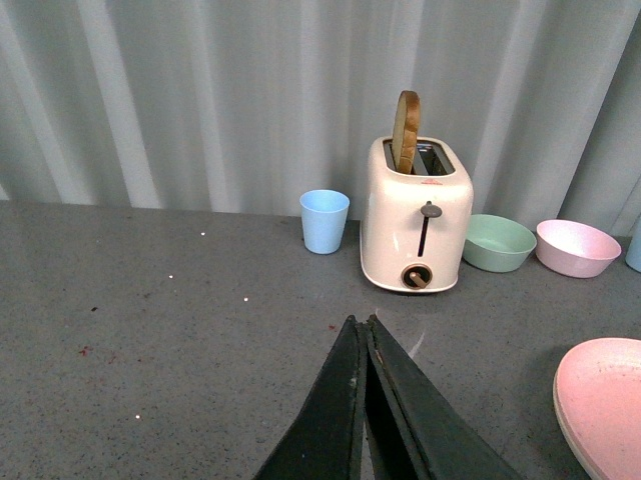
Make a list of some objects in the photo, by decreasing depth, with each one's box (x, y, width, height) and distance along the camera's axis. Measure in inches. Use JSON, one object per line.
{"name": "green bowl", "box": [463, 214, 74, 59], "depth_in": 27.0}
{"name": "pink bowl", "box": [536, 220, 85, 58], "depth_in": 26.5}
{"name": "blue cup", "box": [626, 218, 15, 54], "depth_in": 25.1}
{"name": "blue cup", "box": [299, 190, 51, 64], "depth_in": 23.2}
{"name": "brown bread slice", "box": [392, 91, 29, 83], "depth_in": 20.2}
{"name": "cream toaster", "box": [361, 137, 112, 156], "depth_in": 19.3}
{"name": "pink plate", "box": [554, 338, 87, 142], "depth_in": 16.5}

